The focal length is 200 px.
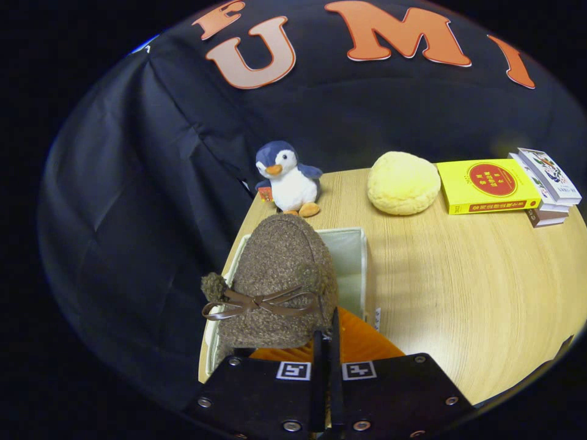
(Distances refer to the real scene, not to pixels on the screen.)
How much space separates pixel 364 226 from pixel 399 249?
0.349ft

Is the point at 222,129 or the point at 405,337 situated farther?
the point at 222,129

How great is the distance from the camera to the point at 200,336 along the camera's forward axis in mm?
675

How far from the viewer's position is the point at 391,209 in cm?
38.9

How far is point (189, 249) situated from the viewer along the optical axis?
2.555 feet

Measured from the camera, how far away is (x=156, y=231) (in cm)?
65.1

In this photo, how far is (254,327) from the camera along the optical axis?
103 millimetres

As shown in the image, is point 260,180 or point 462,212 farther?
point 260,180

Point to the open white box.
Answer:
[353, 256]

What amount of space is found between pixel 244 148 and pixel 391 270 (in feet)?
2.50

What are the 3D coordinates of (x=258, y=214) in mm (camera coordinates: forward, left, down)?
(620, 108, -19)

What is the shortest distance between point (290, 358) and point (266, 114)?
0.73 meters

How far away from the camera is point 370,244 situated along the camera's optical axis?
405 mm

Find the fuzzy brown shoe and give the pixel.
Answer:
(279, 280)

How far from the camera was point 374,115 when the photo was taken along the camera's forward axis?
1.565 feet

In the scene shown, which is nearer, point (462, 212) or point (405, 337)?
point (405, 337)

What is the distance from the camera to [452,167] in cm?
39.2

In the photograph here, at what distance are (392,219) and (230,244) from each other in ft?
2.40

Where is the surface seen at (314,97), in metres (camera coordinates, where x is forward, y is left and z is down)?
(0.498, -0.044, -0.425)
